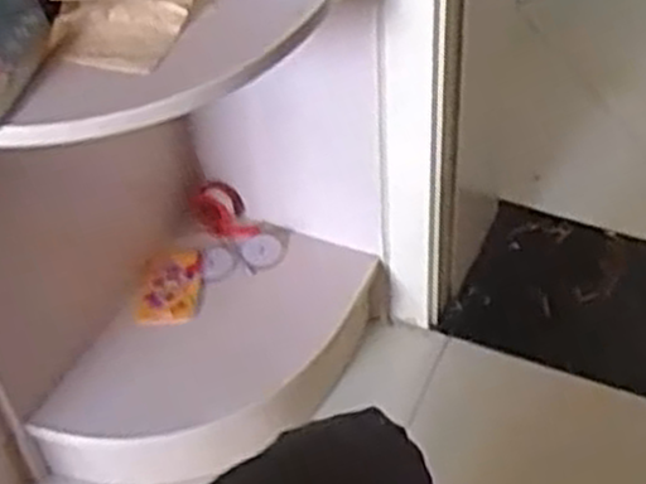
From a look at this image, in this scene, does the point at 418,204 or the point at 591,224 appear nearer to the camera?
the point at 418,204

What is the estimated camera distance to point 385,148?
3.932 ft

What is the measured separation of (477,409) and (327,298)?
0.227 m

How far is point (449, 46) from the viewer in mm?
1081

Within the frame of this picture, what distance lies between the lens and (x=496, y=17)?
1.477 m

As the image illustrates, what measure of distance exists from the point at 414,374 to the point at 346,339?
10.8 centimetres

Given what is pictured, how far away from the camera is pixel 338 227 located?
1.286 m

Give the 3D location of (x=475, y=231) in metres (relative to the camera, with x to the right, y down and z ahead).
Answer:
(0.220, -0.015, 1.419)

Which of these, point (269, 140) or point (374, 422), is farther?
point (269, 140)

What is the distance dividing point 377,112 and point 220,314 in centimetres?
31.0

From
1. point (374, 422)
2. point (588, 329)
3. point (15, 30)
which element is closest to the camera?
point (374, 422)

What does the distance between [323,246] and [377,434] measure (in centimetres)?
61.0

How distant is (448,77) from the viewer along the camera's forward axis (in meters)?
1.123

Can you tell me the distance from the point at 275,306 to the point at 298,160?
0.184 meters

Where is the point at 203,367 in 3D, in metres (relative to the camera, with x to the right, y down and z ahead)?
(-0.136, 0.144, 1.160)

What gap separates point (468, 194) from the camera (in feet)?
4.706

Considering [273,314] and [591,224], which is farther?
[591,224]

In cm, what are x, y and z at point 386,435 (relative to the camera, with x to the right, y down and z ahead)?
(4.3, 12.8, 66.2)

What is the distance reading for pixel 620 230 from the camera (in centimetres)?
137.6

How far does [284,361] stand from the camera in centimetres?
114.5

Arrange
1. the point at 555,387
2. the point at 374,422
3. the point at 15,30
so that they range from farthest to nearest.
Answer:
1. the point at 555,387
2. the point at 15,30
3. the point at 374,422

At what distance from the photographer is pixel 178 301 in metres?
1.236

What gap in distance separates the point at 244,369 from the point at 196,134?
30.8cm
